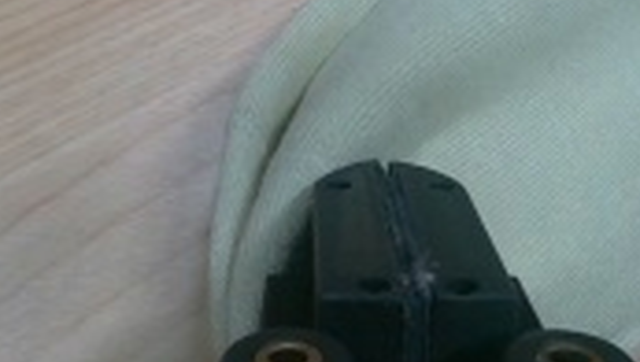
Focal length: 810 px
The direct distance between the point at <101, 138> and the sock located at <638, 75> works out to 8 cm.
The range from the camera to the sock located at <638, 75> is 13 cm.
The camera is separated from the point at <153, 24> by 13 cm.
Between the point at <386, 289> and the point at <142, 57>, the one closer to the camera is the point at <386, 289>.
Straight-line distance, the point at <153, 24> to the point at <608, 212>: 8 cm.
